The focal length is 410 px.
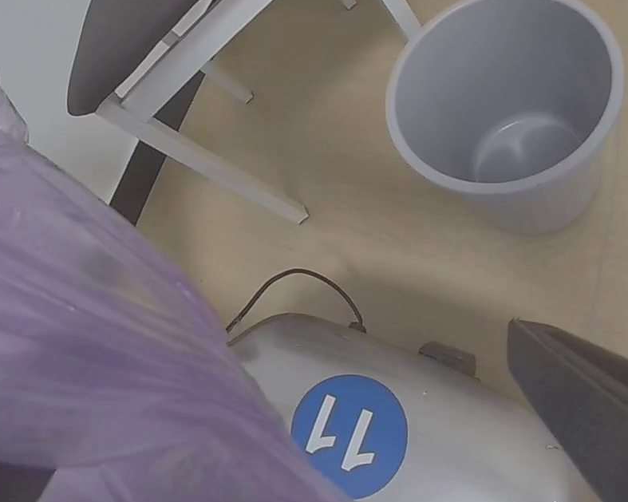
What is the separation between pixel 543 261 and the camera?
0.50 m

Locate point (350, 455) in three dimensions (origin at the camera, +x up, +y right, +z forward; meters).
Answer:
(-0.157, 0.027, 0.316)

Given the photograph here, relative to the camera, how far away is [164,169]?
1.05 m

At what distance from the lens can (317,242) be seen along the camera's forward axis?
712 mm

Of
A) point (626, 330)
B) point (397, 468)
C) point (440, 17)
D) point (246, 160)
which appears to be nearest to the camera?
point (397, 468)

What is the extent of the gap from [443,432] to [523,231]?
0.30 meters

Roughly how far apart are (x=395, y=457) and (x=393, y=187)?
43.5 cm

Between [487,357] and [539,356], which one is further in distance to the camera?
[487,357]

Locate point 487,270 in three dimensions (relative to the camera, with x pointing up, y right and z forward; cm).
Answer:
(-3.4, 23.0, 54.1)

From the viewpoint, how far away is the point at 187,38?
39.0 centimetres

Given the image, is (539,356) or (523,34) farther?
(523,34)

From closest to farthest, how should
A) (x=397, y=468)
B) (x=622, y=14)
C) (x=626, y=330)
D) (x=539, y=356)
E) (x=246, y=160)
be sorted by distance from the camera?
1. (x=539, y=356)
2. (x=397, y=468)
3. (x=626, y=330)
4. (x=622, y=14)
5. (x=246, y=160)

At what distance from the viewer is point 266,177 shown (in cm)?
81.9

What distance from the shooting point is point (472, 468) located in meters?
0.28

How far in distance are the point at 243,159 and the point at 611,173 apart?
68.6 centimetres

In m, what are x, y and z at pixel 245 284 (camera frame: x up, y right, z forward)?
(-0.064, -0.125, 0.782)

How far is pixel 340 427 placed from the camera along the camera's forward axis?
1.086ft

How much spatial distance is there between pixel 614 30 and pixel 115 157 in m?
1.08

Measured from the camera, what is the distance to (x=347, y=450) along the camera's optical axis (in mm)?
319

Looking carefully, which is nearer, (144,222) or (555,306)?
(555,306)

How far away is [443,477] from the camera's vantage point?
284mm

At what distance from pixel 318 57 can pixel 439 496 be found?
0.80 meters

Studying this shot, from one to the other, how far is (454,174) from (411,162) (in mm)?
176
